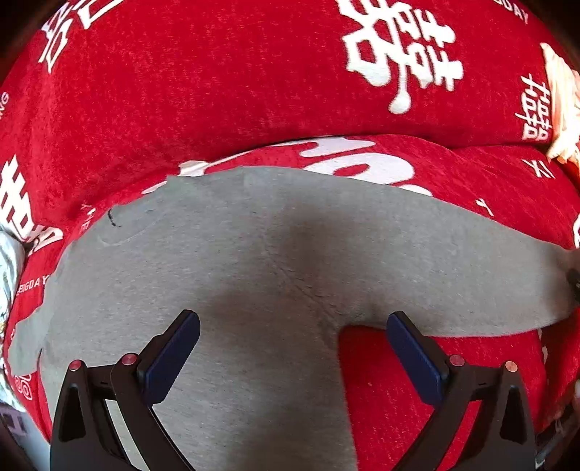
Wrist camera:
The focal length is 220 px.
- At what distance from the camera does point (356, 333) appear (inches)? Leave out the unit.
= 5.4
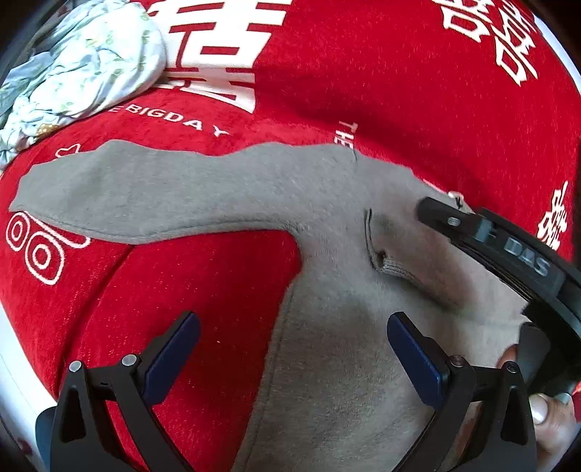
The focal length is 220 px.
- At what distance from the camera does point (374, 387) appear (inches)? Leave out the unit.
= 4.8
